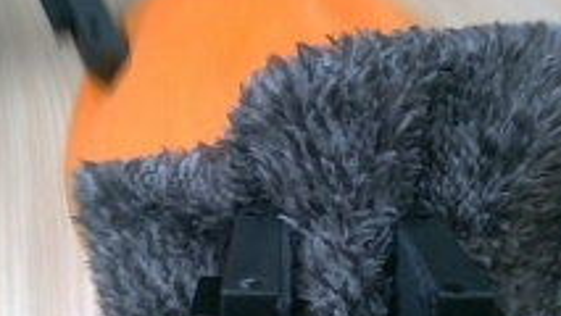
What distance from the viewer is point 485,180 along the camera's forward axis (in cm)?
9.0

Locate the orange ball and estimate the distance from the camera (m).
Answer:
(206, 38), 0.132 m

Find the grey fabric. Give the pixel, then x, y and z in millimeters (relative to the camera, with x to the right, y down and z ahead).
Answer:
(470,125), at (29, -5, 89)

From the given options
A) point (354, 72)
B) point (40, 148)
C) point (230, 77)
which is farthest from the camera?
point (40, 148)

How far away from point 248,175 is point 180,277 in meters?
0.02

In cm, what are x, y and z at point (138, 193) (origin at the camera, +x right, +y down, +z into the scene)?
(-2.2, 0.6, 8.7)

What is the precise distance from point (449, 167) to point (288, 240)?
0.03m

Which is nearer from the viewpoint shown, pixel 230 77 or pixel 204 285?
pixel 204 285

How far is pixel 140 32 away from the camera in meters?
0.15

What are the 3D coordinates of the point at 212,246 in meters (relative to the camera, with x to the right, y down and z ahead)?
(-0.011, 0.014, 0.088)

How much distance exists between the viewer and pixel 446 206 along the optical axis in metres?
0.09

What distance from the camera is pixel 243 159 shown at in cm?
8.6

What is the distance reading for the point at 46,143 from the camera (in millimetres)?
265

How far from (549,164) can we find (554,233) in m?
0.01

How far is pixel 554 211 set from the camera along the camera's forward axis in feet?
0.30

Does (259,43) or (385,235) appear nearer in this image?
(385,235)

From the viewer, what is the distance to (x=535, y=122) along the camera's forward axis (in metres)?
0.09

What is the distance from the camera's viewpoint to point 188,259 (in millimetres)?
88
